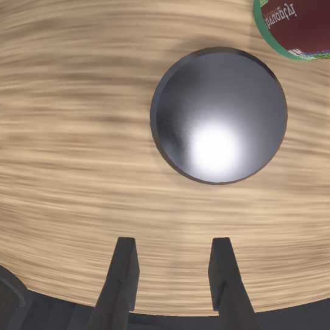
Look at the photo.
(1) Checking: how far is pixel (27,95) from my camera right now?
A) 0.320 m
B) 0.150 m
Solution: B
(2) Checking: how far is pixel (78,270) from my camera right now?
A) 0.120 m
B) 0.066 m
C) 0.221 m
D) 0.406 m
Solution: C
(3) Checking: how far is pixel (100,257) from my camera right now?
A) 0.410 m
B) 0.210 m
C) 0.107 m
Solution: B
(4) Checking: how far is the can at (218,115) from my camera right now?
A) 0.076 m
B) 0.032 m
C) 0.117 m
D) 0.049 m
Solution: C
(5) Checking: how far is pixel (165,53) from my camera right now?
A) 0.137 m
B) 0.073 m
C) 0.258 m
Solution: A
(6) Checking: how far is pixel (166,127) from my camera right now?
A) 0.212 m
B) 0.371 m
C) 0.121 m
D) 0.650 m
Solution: C
